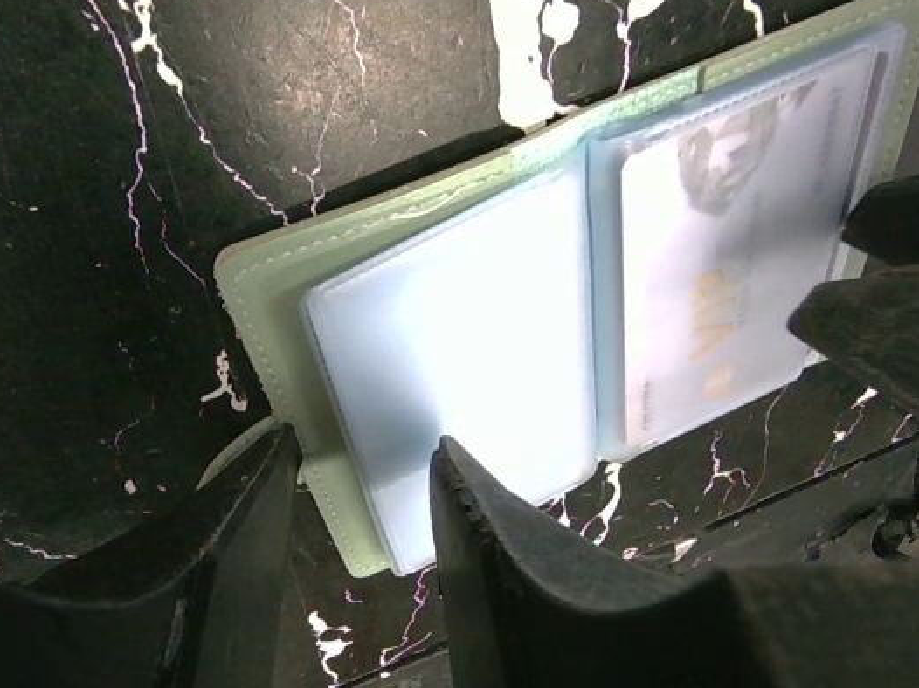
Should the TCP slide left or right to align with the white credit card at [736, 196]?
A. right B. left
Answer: A.
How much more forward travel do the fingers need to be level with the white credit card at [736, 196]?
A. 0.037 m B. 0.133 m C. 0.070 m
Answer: A.
